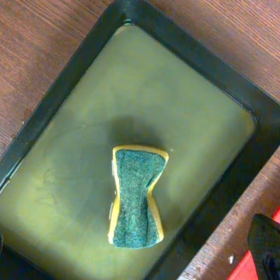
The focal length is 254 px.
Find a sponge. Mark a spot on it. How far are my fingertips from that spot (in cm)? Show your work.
Where the fingertips would meet: at (124, 230), depth ≈ 9.5 cm
Sponge: at (138, 194), depth ≈ 22.7 cm
Forward = object depth - fingertip depth = 22.7 - 9.5 = 13.2 cm
Right of the fingertips ≈ 1.1 cm
Down from the fingertips ≈ 1.4 cm
Distance = sqrt(forward^2 + right^2 + down^2) = sqrt(13.2^2 + 1.1^2 + 1.4^2) = 13.3 cm
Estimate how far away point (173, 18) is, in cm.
25.0
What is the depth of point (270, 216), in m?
0.264
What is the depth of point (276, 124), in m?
0.222
